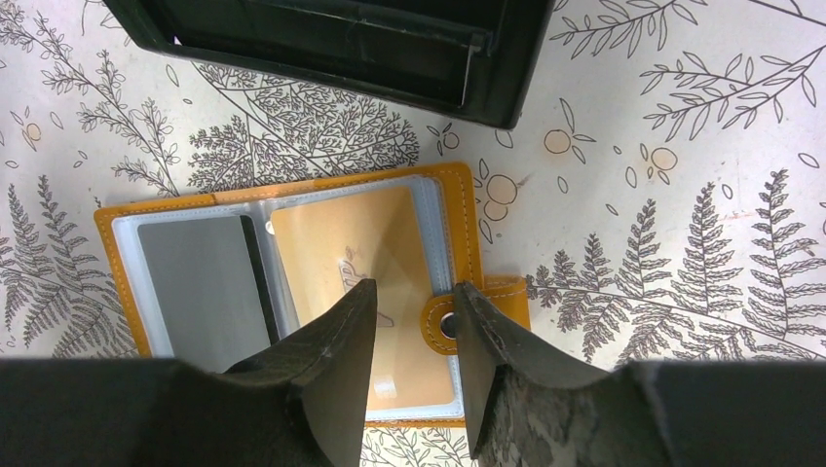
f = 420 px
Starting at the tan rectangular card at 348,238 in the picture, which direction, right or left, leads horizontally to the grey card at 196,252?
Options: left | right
left

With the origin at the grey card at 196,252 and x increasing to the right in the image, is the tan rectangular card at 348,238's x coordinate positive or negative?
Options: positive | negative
positive

